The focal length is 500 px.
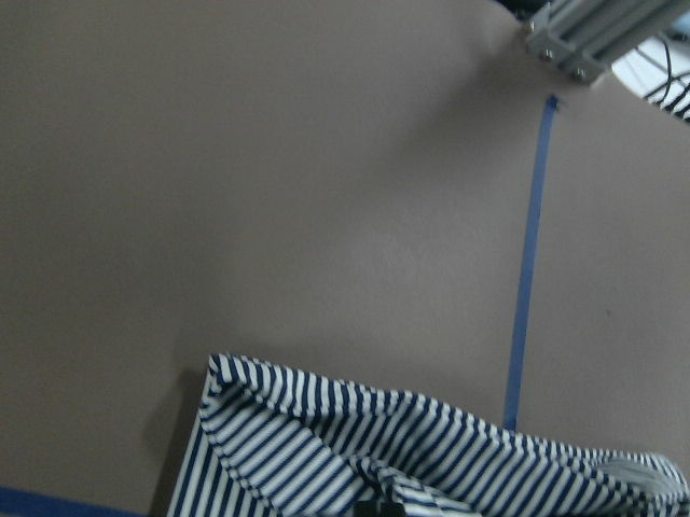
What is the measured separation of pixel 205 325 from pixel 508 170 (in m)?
0.233

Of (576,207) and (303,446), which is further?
(576,207)

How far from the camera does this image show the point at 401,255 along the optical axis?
30.4cm

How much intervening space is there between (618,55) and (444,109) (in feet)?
0.475

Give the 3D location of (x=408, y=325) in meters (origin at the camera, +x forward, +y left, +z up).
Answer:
(0.293, -0.036, -0.038)

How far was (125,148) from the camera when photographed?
260 millimetres

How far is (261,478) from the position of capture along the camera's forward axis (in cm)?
23.0

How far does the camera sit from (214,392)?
0.241 m

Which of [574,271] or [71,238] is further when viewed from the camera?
[574,271]

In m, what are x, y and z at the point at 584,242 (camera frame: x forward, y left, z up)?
(0.364, -0.174, 0.014)

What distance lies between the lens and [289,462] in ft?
0.769

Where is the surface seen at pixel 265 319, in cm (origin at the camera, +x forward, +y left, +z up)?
(26.3, 4.2, -3.0)

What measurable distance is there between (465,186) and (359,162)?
3.03 inches

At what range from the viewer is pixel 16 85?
9.74 inches

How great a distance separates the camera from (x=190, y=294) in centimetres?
25.3

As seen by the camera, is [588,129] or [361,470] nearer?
[361,470]

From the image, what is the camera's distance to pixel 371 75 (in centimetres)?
33.1

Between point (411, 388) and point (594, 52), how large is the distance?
0.947 ft

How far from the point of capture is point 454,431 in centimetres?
26.1

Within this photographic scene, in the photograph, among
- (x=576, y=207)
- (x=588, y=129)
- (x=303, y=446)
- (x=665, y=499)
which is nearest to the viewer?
(x=303, y=446)

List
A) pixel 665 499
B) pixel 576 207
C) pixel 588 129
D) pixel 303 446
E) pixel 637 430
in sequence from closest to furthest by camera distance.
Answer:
1. pixel 303 446
2. pixel 665 499
3. pixel 637 430
4. pixel 576 207
5. pixel 588 129

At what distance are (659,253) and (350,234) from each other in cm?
26.1

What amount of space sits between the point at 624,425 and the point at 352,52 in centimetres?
30.8
